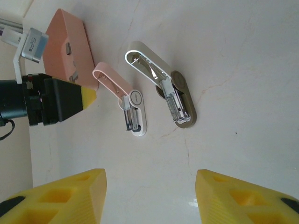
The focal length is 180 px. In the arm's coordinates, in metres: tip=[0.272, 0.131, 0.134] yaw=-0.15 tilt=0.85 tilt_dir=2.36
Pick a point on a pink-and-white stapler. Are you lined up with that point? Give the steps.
Pink-and-white stapler: at (134, 112)
Where the gripper would land if lowered straight down: (233, 145)
Offset right in the image ≈ -0.129 m
Offset up in the image ≈ 0.032 m
Image right, in the arm's axes = (cos(yaw), sin(yaw)) = (cos(-0.15), sin(-0.15)) = (0.989, -0.149)
Image up, in the arm's axes = (-sin(yaw), cos(yaw)) = (0.149, 0.989)
Move = offset right × image right + offset up × image up = -0.129 × (0.989, -0.149) + 0.032 × (0.149, 0.989) = (-0.123, 0.051) m
Target = tip + move = (0.272, 0.131) + (-0.123, 0.051) = (0.149, 0.182) m
Distance to move = √((-0.123)² + 0.051²) = 0.133 m
Lined up (within 0.02 m)? 0.133 ≥ 0.02, so no
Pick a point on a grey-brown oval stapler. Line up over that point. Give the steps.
Grey-brown oval stapler: at (175, 95)
Where the gripper would land if lowered straight down: (233, 145)
Offset right in the image ≈ -0.056 m
Offset up in the image ≈ 0.051 m
Image right, in the arm's axes = (cos(yaw), sin(yaw)) = (cos(-0.15), sin(-0.15)) = (0.989, -0.149)
Image up, in the arm's axes = (-sin(yaw), cos(yaw)) = (0.149, 0.989)
Move = offset right × image right + offset up × image up = -0.056 × (0.989, -0.149) + 0.051 × (0.149, 0.989) = (-0.048, 0.059) m
Target = tip + move = (0.272, 0.131) + (-0.048, 0.059) = (0.224, 0.190) m
Distance to move = √((-0.048)² + 0.059²) = 0.076 m
Lined up before the move (within 0.02 m)? 0.076 ≥ 0.02, so no
